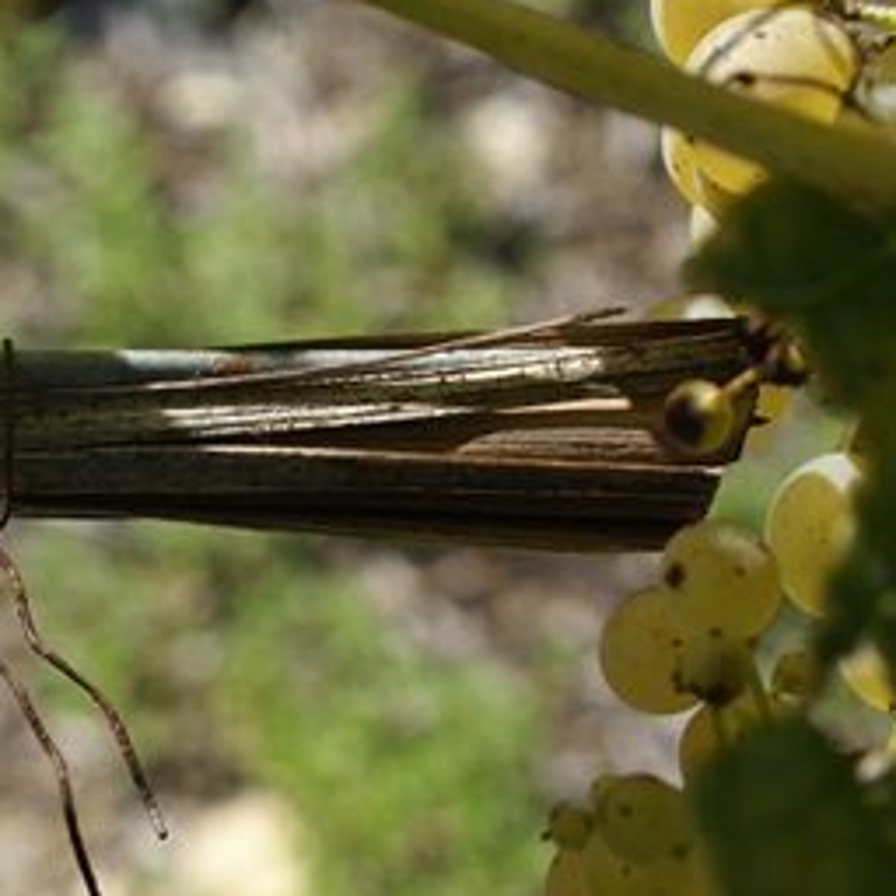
width of the single green grape at <771, 75> (cm): 1.4
depth to the single green grape at <771, 75> (cm): 38.9
